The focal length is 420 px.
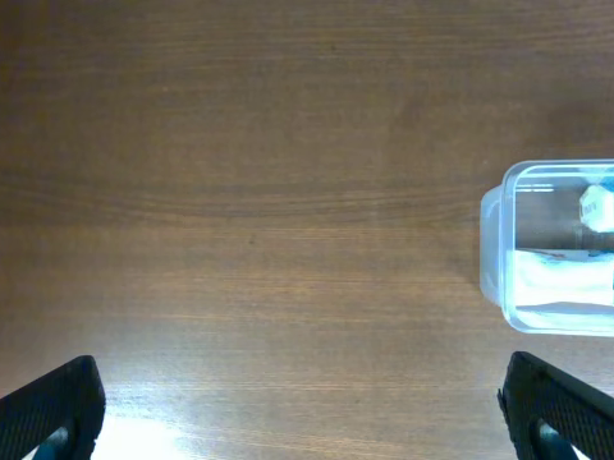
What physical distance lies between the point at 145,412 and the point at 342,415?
0.21m

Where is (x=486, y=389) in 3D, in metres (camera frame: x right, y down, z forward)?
(0.179, 0.159, 0.411)

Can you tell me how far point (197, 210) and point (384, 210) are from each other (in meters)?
0.20

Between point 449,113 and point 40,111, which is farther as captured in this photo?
point 40,111

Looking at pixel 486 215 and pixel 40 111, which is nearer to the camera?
pixel 486 215

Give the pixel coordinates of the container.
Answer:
(491,243)

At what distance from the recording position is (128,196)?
0.46m

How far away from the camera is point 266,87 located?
1.462 feet

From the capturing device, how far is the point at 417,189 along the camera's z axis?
42.5 cm

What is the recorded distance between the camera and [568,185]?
40.3cm

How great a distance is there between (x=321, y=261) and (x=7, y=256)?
36.1 centimetres

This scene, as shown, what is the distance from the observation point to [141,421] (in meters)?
0.45

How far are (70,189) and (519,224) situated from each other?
48.3 cm

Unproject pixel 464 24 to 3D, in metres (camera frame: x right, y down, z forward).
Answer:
(0.163, -0.212, 0.426)

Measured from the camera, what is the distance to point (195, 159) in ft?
1.48

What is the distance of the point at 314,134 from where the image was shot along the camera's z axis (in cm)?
43.8

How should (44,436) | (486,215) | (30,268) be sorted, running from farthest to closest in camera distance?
(30,268)
(486,215)
(44,436)

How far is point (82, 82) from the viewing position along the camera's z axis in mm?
469
